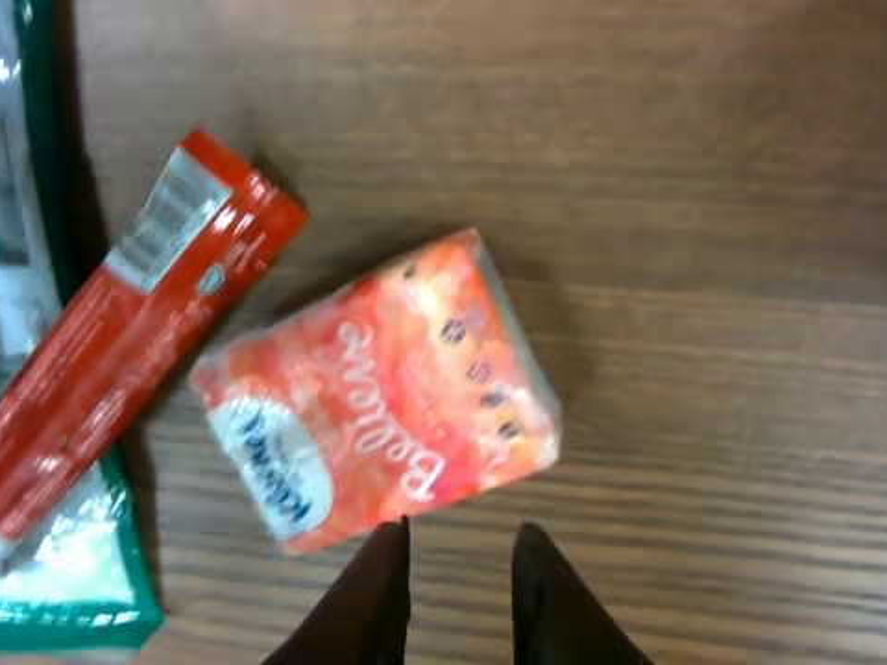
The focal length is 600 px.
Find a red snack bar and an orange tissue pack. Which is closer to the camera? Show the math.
Red snack bar: pixel (117, 351), depth ≈ 14.9 cm
Orange tissue pack: pixel (383, 390), depth ≈ 12.5 cm
Comparison: 12.5 < 14.9
Closer: orange tissue pack
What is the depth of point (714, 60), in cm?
13.0
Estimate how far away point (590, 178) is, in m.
0.140
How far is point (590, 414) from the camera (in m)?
0.152
